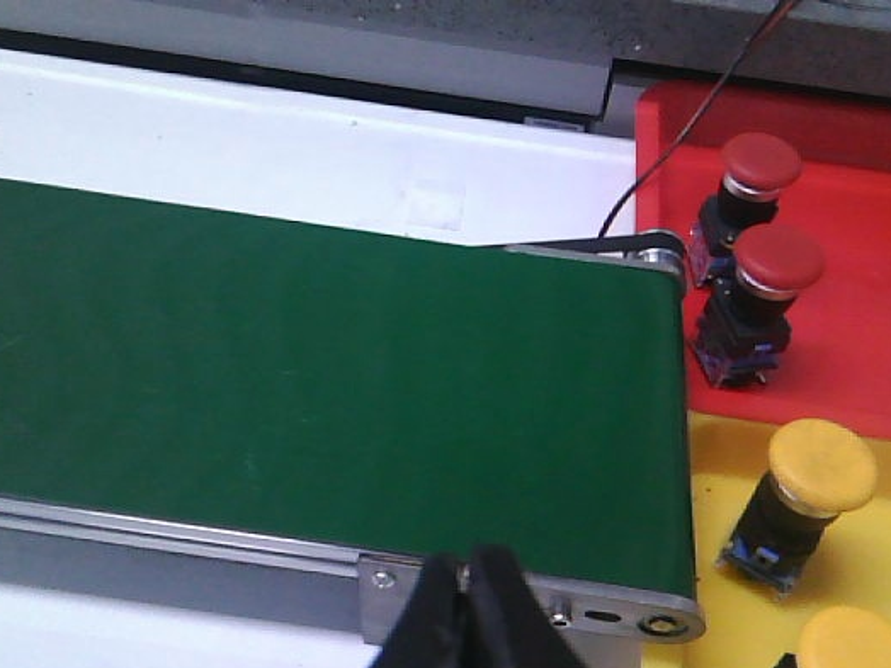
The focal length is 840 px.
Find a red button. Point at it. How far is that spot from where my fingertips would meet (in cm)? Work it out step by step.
Where the fingertips would meet: at (481, 618), depth ≈ 11.7 cm
Red button: at (759, 160), depth ≈ 39.4 cm
Ahead = object depth − fingertip depth = 39.4 − 11.7 = 27.7 cm
Right of the fingertips ≈ 13.7 cm
Down from the fingertips ≈ -13.8 cm
Straight-line distance = √(ahead² + right² + down²) = √(27.7² + 13.7² + (-13.8)²) = 33.8 cm
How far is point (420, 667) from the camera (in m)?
0.08
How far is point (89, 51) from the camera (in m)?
0.55
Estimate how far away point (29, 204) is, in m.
0.36
